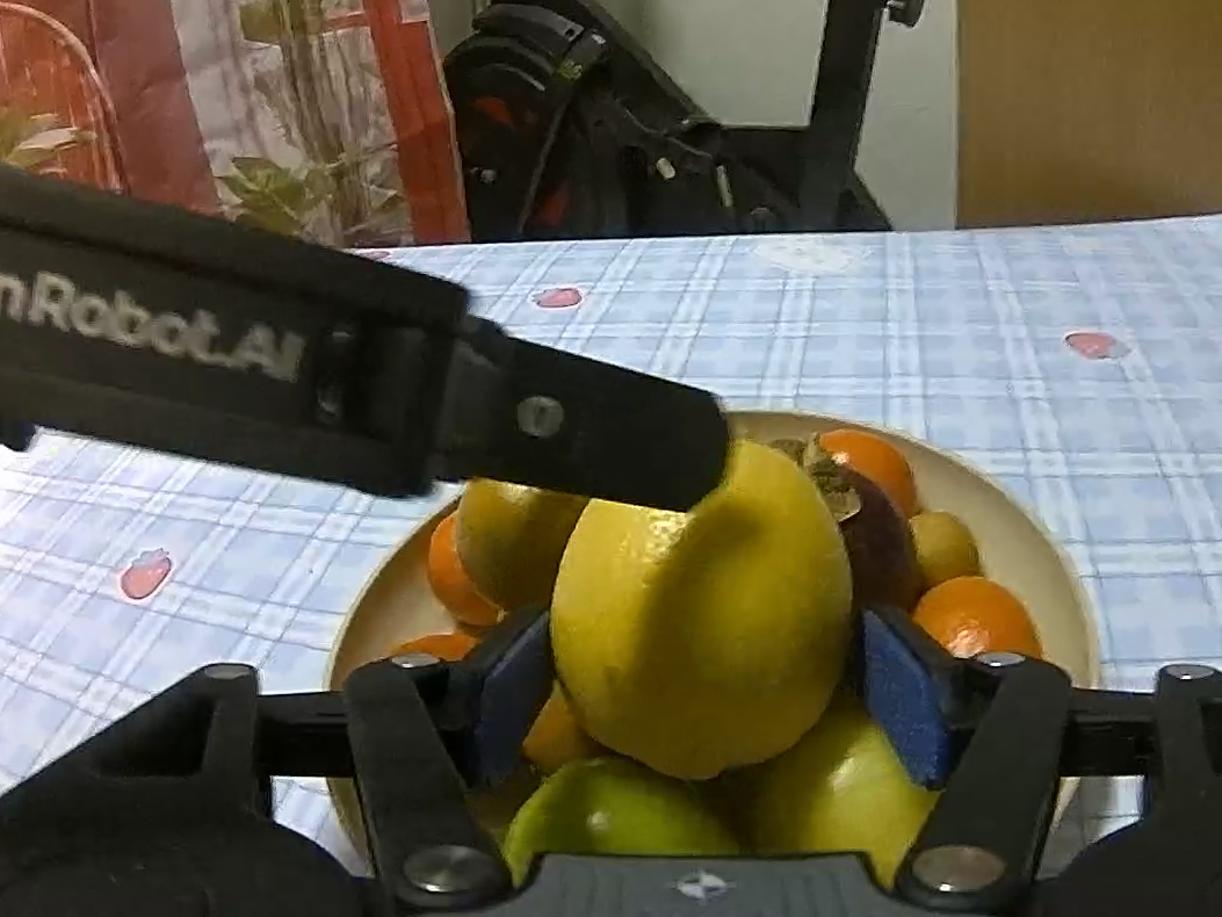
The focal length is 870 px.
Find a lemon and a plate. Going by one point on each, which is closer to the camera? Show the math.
Lemon: pixel (705, 627), depth ≈ 11.9 cm
Plate: pixel (395, 606), depth ≈ 23.6 cm
Comparison: 11.9 < 23.6
Closer: lemon
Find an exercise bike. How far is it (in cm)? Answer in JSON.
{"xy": [576, 135], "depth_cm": 122.9}
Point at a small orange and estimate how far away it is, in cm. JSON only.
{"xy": [975, 616], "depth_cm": 18.8}
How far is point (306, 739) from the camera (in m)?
0.08
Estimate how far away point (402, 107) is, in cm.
116.1
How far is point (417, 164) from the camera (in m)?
1.21
